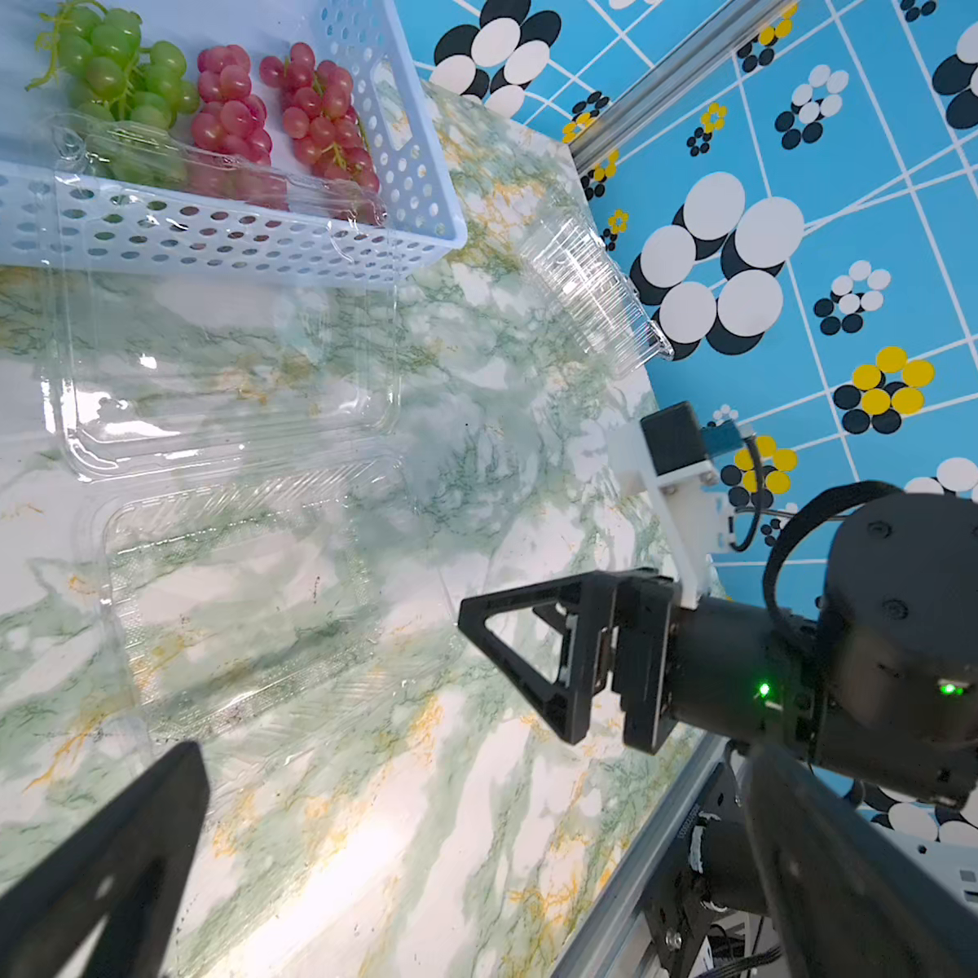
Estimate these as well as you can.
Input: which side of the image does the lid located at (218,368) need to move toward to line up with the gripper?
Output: right
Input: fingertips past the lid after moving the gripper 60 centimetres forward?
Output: yes
